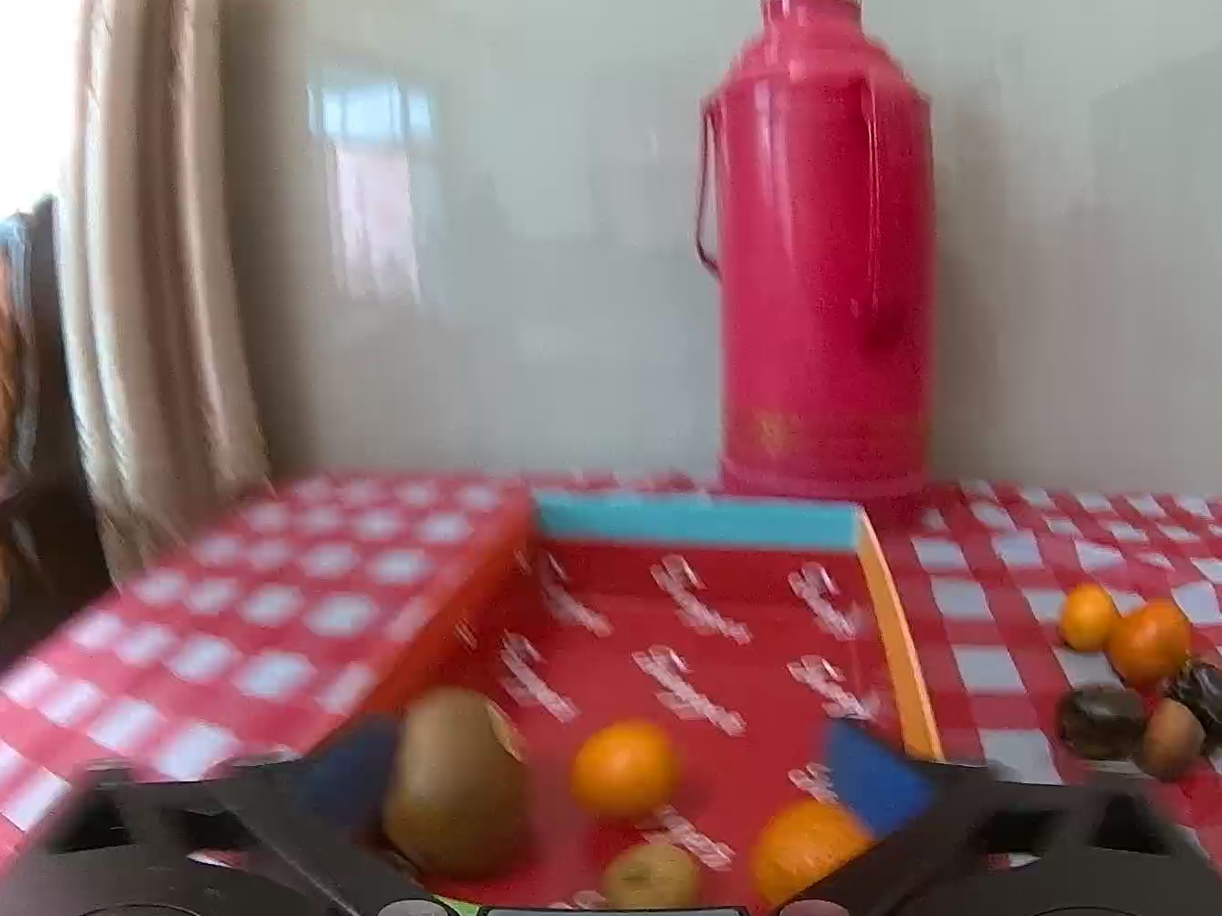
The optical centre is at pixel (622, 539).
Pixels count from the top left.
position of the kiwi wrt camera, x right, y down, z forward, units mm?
(-43, 66, 178)
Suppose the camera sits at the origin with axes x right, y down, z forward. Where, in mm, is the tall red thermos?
(113, -175, 344)
